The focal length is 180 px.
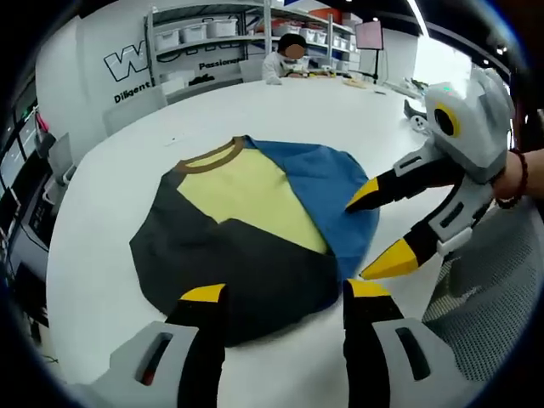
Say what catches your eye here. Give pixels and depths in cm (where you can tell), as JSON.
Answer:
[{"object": "grey mesh chair", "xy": [484, 280]}, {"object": "person", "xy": [286, 59], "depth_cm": 124.5}, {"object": "white table", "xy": [110, 221]}]

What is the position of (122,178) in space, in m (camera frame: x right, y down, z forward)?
(-0.351, -0.059, 0.300)

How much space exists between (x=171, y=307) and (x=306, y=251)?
0.134m

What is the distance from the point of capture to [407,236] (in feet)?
0.365

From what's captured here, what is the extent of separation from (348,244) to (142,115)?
1.228m

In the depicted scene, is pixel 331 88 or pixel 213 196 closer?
pixel 213 196

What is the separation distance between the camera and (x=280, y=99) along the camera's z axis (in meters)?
0.595

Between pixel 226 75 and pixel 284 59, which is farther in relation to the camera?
pixel 226 75

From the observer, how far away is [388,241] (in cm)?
18.8

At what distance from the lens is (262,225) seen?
206 millimetres

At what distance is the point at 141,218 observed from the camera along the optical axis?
220 mm

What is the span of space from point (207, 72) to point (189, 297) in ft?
9.745

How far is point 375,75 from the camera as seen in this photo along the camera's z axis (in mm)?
1419

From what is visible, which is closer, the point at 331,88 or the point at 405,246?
the point at 405,246

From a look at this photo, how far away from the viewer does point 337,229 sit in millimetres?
172

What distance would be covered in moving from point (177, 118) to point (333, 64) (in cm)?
390.0

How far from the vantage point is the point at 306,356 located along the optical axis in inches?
4.43

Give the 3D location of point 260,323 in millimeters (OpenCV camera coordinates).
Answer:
(-12, 93, 118)
